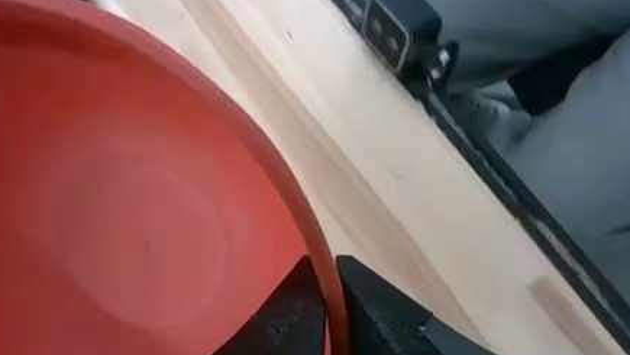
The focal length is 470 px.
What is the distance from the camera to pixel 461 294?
1.008ft

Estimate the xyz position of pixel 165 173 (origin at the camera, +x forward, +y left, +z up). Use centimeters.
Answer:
(13.1, 4.3, 0.1)

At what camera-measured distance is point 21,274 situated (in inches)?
5.41

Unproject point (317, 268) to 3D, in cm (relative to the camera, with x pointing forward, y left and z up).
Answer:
(8.7, 0.0, -1.7)

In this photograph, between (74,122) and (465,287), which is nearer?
(74,122)

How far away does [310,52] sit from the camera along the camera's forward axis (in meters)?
0.360

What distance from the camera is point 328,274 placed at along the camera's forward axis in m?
0.086

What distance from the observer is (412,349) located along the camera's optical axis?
0.064 meters

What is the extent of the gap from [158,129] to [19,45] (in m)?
0.037

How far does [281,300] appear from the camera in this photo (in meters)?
0.079

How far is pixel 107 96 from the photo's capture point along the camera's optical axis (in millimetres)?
119

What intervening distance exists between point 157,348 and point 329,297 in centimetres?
8.1

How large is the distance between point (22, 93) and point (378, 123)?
0.256 meters

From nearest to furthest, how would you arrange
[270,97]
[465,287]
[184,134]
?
[184,134]
[465,287]
[270,97]

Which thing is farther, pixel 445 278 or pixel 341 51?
pixel 341 51

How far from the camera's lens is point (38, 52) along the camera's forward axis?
109 mm

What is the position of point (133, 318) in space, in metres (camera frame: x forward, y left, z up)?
(0.142, 0.057, -0.044)

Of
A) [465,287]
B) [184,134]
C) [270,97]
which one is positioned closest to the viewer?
[184,134]

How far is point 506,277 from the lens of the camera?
310 mm

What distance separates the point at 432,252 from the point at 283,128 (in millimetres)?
135

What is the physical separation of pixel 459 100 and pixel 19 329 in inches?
11.90
